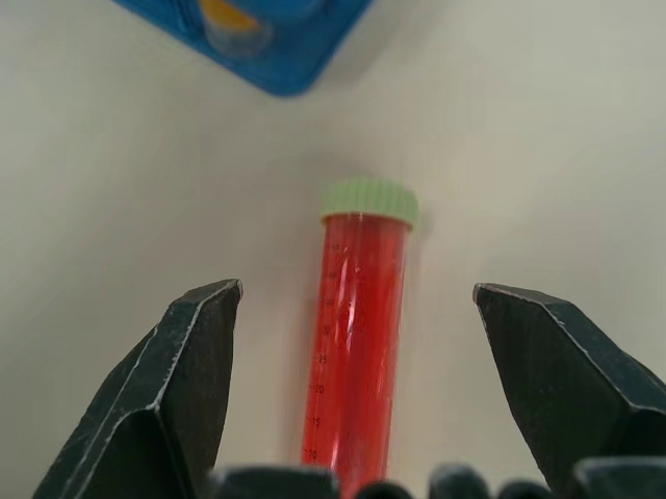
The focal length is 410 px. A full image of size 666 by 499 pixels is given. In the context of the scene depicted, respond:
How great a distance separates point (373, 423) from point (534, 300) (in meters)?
0.080

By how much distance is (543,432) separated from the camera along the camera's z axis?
74mm

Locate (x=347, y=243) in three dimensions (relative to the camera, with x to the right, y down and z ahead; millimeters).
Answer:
(6, -2, 142)

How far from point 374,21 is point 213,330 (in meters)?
0.164

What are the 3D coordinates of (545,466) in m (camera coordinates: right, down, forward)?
(0.039, 0.039, 0.073)

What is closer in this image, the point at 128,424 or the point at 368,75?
the point at 128,424

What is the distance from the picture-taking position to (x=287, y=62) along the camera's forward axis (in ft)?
0.554

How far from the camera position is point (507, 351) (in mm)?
88

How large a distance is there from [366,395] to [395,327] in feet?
0.083

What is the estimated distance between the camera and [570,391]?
0.219 ft

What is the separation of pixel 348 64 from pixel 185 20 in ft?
0.229

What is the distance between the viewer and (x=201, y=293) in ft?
0.278

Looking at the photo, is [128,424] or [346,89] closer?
[128,424]

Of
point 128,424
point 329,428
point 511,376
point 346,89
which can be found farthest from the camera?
point 346,89

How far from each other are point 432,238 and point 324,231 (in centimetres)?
4.3

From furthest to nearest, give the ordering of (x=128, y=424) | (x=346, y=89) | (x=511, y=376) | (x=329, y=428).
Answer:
(x=346, y=89) > (x=329, y=428) > (x=511, y=376) > (x=128, y=424)

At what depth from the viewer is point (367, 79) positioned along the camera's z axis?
17.9 centimetres

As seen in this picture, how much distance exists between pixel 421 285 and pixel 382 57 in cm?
10.2

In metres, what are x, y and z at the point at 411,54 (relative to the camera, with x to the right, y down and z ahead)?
(0.036, -0.087, 0.182)

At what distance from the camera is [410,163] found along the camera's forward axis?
17.1 centimetres

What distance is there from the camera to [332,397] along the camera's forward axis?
0.135 m

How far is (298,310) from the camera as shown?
15.5 centimetres
